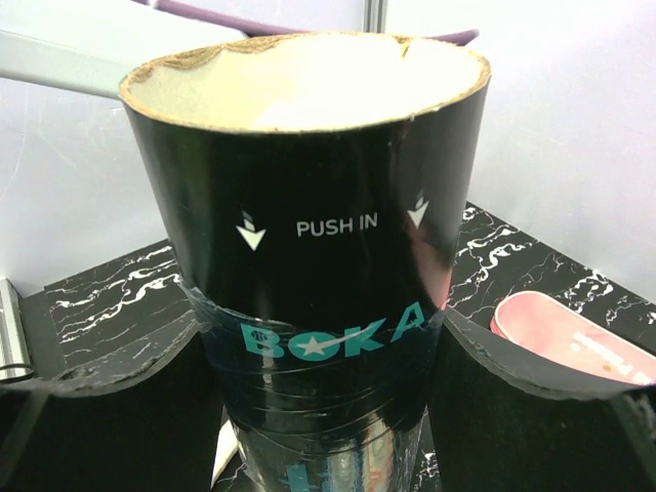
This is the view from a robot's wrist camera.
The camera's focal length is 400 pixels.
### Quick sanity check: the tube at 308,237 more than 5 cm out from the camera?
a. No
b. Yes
b.

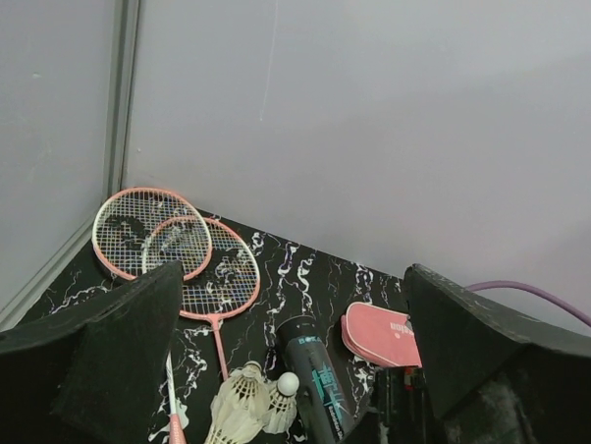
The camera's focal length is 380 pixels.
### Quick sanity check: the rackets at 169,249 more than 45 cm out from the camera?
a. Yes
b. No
a.

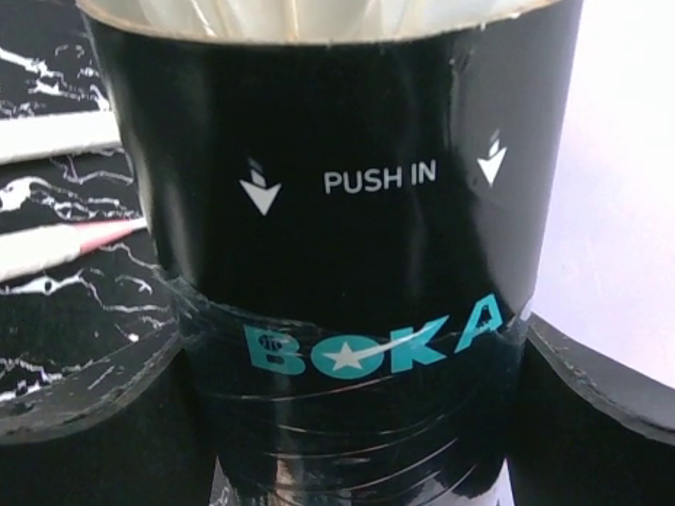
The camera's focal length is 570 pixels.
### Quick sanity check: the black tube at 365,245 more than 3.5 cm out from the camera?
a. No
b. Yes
b.

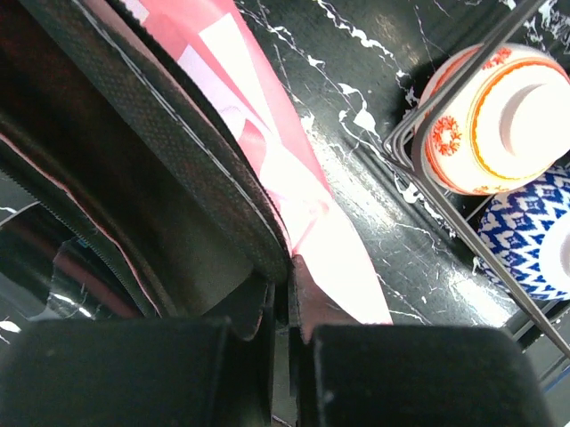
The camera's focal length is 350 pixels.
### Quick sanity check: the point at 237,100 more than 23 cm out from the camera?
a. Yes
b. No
b.

